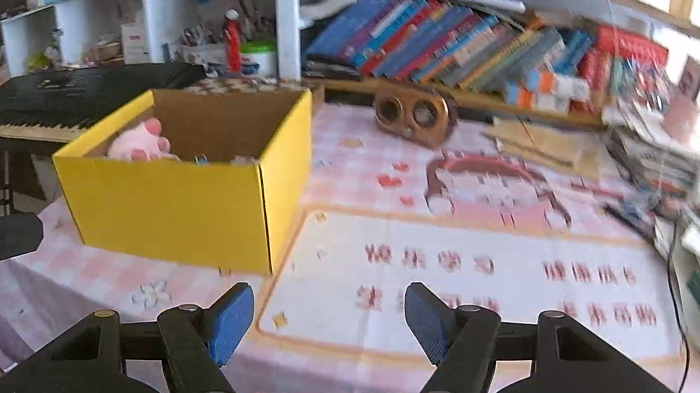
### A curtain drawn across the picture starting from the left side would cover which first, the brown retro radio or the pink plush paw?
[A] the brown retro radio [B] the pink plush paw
[B] the pink plush paw

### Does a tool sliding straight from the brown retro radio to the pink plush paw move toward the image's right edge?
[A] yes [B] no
[B] no

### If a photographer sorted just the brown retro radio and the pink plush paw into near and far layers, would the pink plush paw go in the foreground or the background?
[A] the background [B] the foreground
[B] the foreground

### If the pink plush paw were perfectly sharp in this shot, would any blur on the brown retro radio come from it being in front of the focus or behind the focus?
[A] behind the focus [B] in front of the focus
[A] behind the focus

